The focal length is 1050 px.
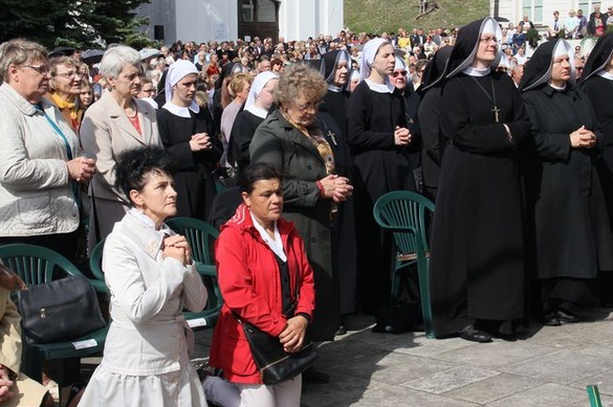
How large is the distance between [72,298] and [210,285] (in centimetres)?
154

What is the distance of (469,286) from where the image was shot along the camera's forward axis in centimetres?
758

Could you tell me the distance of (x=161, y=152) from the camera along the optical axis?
5509mm

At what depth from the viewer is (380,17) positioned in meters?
76.3

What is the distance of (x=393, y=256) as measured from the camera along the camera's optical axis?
27.8 feet

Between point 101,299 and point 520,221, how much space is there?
3.04 meters

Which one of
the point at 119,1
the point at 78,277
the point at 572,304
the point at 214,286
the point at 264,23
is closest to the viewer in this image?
the point at 78,277

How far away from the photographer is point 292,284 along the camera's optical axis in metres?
5.95

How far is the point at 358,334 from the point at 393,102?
2.00 m

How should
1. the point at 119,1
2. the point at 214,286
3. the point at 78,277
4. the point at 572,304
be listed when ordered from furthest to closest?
1. the point at 119,1
2. the point at 572,304
3. the point at 214,286
4. the point at 78,277

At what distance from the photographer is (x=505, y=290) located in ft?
24.6

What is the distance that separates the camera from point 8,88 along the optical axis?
6280 mm

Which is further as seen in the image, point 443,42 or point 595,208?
point 443,42

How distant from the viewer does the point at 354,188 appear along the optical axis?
8.31 meters

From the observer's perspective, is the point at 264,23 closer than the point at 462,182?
No

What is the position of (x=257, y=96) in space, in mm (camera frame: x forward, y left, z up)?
(8080, 379, 823)

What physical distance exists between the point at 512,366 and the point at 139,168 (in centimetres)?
290

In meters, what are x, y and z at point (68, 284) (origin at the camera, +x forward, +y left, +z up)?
(5.65, 1.29, -0.44)

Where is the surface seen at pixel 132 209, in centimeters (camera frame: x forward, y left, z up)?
(544, 91, -3)

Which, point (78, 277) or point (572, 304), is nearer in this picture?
point (78, 277)

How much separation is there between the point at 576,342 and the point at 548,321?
56 centimetres

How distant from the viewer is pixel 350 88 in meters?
10.3

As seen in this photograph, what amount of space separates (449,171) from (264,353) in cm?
253
